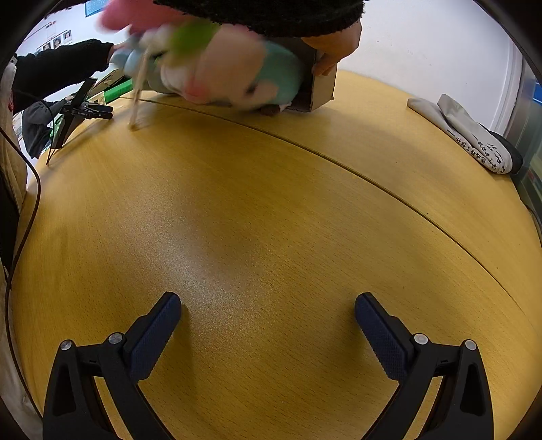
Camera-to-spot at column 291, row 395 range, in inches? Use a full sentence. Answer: The z-distance from the camera to the spot at column 291, row 395 is 3.2 inches.
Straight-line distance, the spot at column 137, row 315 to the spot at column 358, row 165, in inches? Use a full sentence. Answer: The Euclidean distance from the spot at column 137, row 315 to the spot at column 358, row 165 measures 9.1 inches.
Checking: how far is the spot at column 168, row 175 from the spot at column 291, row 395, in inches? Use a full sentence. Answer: The segment joining the spot at column 168, row 175 and the spot at column 291, row 395 has a length of 8.1 inches.
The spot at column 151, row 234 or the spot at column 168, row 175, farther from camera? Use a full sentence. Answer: When the spot at column 151, row 234 and the spot at column 168, row 175 are compared by camera distance, the farther is the spot at column 168, row 175.
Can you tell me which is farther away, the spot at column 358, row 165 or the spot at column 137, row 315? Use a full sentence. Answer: Comparing the spot at column 137, row 315 and the spot at column 358, row 165, the more distant object is the spot at column 358, row 165.
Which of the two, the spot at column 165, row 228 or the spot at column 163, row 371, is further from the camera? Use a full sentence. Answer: Comparing how far the spot at column 165, row 228 and the spot at column 163, row 371 are from the camera, the farther is the spot at column 165, row 228.
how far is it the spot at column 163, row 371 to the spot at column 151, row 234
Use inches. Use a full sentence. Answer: distance from the spot at column 163, row 371 to the spot at column 151, row 234 is roughly 3.9 inches
